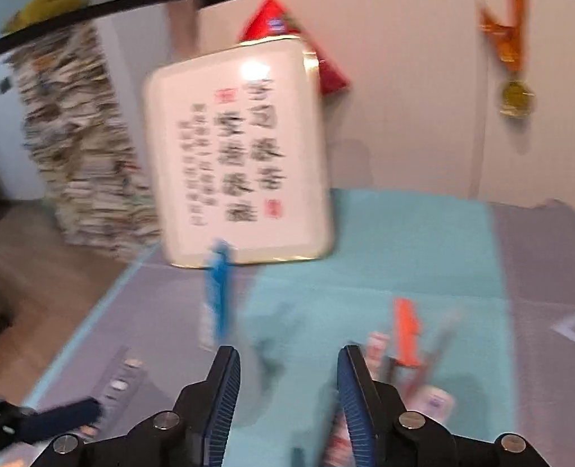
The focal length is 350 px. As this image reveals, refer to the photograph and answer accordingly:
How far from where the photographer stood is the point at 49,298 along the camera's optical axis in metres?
1.259

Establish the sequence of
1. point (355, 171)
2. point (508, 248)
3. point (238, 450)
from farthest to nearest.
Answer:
point (355, 171), point (508, 248), point (238, 450)

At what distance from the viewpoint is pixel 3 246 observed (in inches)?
72.58

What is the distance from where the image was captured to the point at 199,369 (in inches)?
10.84

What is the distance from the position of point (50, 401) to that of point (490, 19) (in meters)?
0.749

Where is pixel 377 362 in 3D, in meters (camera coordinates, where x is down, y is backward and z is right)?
(0.100, -0.251, 0.070)

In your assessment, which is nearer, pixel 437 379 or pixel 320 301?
pixel 437 379

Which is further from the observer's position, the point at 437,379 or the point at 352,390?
the point at 437,379

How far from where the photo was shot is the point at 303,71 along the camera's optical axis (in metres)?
0.331

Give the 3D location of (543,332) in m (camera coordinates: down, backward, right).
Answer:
(0.082, -0.236, 0.227)

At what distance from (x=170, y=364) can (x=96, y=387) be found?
8.1 cm

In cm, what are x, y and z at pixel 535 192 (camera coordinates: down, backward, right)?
(-8.6, -51.9, 45.5)

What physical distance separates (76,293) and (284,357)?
133.3 centimetres

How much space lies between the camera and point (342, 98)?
588mm

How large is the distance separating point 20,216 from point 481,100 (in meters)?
2.983

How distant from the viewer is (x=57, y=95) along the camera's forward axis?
3.110 feet

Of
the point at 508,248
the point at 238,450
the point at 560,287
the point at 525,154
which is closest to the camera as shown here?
the point at 238,450

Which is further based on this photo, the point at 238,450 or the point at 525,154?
the point at 525,154

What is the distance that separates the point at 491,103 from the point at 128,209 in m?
1.112

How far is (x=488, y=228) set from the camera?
1.194 feet

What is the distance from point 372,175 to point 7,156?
2.840 metres

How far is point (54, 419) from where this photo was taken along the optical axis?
0.454 feet

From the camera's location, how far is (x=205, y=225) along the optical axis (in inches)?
14.83
